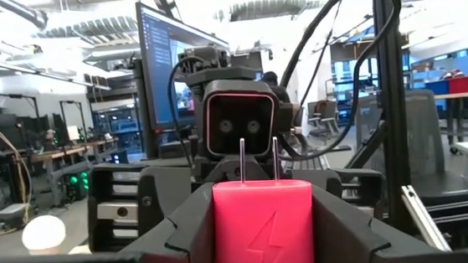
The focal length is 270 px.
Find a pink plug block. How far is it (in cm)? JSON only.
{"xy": [263, 217], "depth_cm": 8.8}
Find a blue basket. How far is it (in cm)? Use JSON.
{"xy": [438, 85], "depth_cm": 344.6}
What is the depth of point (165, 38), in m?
1.000
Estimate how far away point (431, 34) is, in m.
4.419
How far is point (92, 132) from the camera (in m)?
5.024
